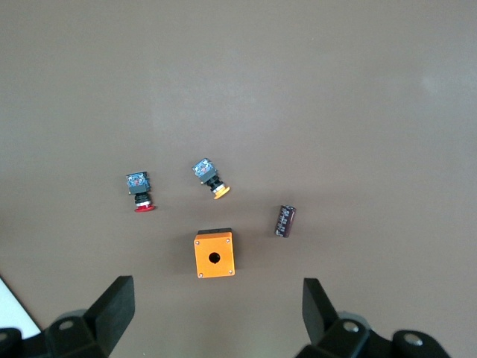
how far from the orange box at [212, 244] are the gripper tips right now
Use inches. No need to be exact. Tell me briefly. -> roughly 16 inches
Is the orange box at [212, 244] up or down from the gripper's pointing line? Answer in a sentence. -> Move the gripper down.
